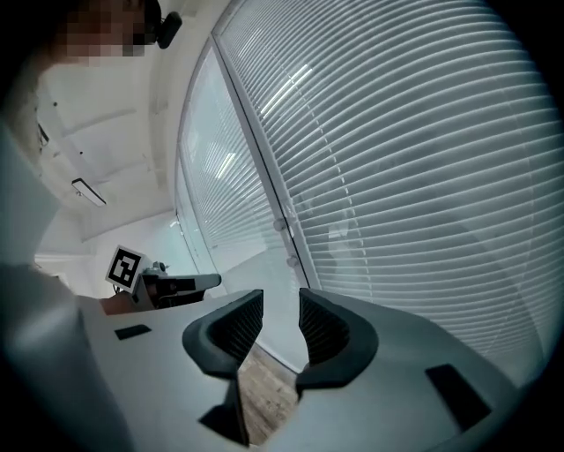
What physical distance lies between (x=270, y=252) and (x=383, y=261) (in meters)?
0.361

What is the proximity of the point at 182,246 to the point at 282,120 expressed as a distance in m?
4.226

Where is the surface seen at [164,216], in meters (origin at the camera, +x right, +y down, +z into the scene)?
(-3.343, -0.202, 3.092)

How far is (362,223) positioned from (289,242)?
0.193m

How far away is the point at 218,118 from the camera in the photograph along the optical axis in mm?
483

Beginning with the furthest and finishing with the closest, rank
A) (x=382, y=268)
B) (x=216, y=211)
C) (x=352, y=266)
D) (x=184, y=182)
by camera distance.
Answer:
(x=184, y=182) → (x=216, y=211) → (x=352, y=266) → (x=382, y=268)

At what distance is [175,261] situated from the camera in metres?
3.100

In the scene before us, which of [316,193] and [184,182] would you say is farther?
[184,182]

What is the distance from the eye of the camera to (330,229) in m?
0.314

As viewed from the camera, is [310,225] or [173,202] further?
[173,202]

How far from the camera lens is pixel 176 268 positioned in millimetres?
3072

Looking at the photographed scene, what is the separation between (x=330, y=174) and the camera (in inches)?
10.76

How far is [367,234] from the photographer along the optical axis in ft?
0.835

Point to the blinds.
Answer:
[404, 159]

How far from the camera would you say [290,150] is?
12.71 inches

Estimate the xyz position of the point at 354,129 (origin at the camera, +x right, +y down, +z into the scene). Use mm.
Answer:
(142, -183, 207)

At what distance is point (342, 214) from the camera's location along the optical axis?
282 mm

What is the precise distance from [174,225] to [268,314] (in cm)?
395.0
